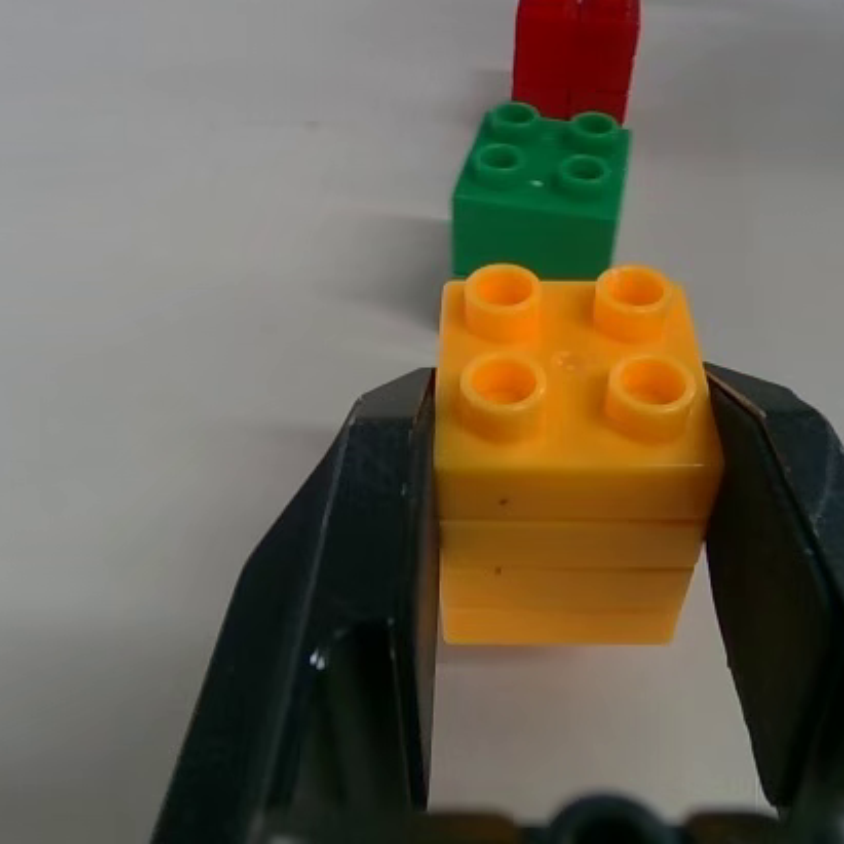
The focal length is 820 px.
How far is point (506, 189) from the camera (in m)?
0.148
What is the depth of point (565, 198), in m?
0.147
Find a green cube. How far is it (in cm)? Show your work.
Position in the image: (541, 185)
Edge pixels: (456, 184), (619, 205)
Size in pixels = √((619 - 456)² + (205 - 184)²) = 164 px
Physical size ≈ 3.0 cm
Depth = focal length × physical size / size in pixels = 820 × 3.0 / 164 = 15.0 cm
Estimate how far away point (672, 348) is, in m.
0.096
